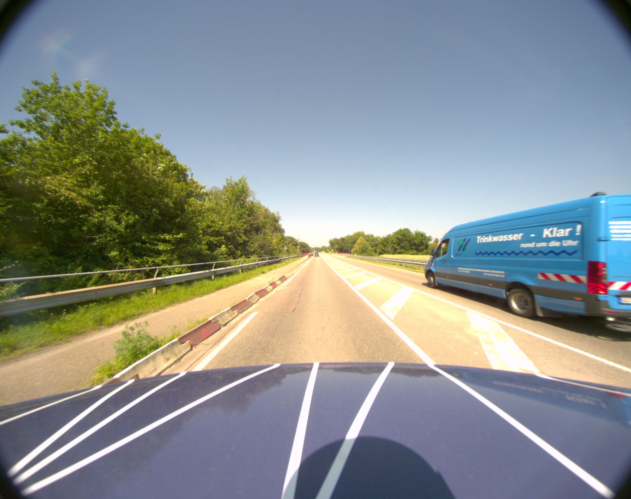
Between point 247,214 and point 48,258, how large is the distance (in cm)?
1791

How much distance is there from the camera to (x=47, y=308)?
15.5 feet

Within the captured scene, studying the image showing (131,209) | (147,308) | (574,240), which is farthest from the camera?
(131,209)

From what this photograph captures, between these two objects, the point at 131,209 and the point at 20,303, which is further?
the point at 131,209

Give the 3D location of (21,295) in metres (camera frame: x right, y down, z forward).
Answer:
(-6.22, 0.92, 4.67)

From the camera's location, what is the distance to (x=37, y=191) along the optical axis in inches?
238

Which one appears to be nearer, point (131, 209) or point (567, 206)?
point (567, 206)

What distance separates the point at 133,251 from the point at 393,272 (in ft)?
34.7

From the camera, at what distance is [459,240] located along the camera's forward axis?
755cm

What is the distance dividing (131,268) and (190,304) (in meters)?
2.74

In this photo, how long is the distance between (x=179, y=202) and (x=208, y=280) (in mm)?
4322

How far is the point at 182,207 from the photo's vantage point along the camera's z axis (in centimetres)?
1210

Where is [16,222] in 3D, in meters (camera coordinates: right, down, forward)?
(-9.22, -0.90, 6.81)

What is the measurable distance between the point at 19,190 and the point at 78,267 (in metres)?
2.43

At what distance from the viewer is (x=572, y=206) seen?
4246 millimetres

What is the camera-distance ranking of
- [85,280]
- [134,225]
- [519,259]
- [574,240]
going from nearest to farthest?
[574,240]
[519,259]
[85,280]
[134,225]

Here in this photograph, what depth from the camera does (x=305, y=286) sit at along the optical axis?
11.2m

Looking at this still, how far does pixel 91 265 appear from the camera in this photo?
25.5 feet

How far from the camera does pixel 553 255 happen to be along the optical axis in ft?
14.5

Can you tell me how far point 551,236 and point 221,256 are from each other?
16.4 m

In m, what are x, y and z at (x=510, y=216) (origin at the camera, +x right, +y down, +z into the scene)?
(4.92, -0.89, 5.62)

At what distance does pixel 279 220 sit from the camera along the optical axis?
46.9 metres

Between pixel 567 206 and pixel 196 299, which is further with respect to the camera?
pixel 196 299
